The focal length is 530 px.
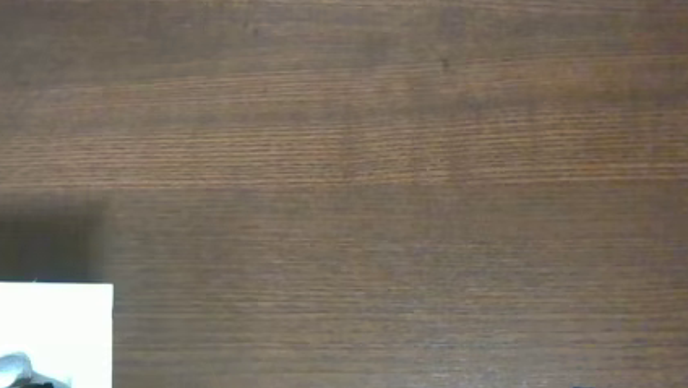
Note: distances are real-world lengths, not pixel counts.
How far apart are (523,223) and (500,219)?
0.013 metres

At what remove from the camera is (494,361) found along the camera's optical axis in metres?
0.290

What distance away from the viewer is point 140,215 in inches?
11.52

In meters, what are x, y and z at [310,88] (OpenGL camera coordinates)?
(-0.020, 0.061, -0.310)

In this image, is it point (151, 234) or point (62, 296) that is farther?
point (151, 234)

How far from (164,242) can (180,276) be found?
2.2 centimetres

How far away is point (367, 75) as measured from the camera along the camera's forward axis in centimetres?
31.3

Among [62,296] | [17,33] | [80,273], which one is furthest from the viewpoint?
[17,33]

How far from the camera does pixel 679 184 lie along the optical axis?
0.311 m

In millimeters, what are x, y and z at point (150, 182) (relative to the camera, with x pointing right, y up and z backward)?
(-112, 6, -296)

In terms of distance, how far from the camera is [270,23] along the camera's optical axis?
0.315 metres

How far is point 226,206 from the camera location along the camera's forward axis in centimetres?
29.6

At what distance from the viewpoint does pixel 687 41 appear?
32.6 cm

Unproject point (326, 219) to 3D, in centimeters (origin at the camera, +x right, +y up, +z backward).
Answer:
(-1.0, -1.5, -29.8)

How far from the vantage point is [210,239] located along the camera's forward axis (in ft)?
0.960

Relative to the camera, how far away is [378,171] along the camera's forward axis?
0.304 metres

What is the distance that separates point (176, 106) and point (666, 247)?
0.289 m

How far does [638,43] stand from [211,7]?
0.252m

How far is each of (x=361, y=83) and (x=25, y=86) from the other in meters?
0.199

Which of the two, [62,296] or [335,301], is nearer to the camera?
[62,296]

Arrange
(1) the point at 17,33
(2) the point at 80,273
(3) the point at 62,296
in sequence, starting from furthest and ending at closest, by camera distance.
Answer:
1. (1) the point at 17,33
2. (2) the point at 80,273
3. (3) the point at 62,296

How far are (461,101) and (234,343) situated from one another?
18.9 cm

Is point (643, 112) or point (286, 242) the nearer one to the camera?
point (286, 242)
